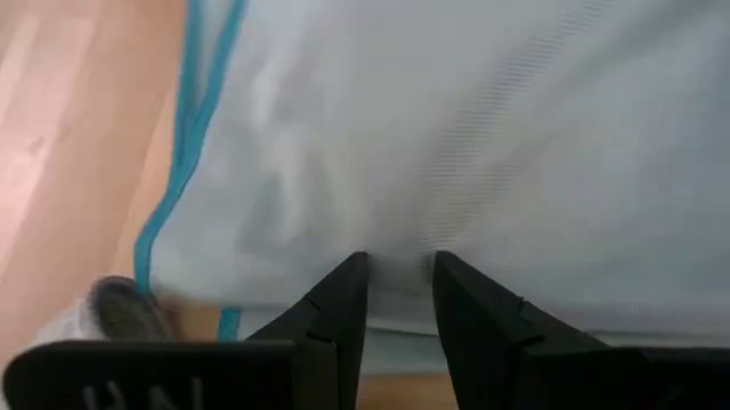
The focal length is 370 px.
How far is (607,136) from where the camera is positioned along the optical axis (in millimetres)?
112

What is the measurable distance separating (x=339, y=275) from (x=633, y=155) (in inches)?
3.73

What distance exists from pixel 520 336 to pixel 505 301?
0.013 metres

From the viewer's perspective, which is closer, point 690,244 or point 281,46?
point 690,244

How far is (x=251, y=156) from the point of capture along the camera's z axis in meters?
0.132

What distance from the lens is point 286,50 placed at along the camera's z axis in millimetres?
135

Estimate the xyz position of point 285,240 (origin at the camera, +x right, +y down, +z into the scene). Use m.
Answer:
(-0.028, 0.011, 0.124)

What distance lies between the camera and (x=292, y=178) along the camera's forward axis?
12.7cm

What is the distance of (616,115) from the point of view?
11.3 cm

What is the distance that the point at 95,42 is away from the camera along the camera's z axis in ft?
0.525

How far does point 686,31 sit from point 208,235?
6.50 inches

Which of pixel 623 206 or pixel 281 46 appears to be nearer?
pixel 623 206

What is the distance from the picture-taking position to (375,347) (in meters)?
0.114

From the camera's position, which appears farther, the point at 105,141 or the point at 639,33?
the point at 105,141

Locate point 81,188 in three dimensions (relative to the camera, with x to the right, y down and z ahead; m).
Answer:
(-0.115, -0.008, 0.147)

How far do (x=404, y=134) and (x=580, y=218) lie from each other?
6.0cm

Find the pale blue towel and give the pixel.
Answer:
(398,256)

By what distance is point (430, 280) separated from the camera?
115mm
